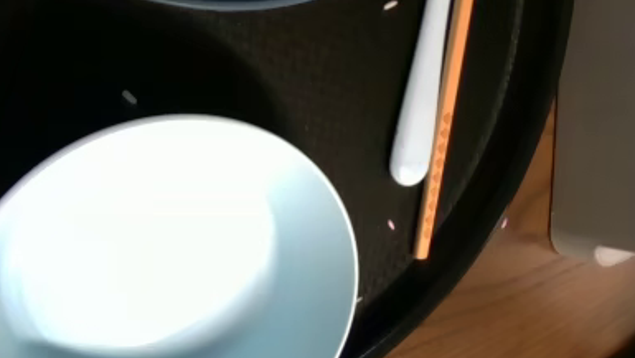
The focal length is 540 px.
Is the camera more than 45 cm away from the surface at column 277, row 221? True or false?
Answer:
False
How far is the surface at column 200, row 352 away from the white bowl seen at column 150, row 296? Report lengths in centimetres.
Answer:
Close to 3.1 cm.
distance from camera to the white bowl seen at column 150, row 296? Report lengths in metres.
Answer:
0.202 m.
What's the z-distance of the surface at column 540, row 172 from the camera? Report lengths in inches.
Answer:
12.1 in or so.
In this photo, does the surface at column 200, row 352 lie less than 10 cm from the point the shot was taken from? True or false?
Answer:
False
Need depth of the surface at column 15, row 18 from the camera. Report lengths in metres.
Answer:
That's 0.168 m.
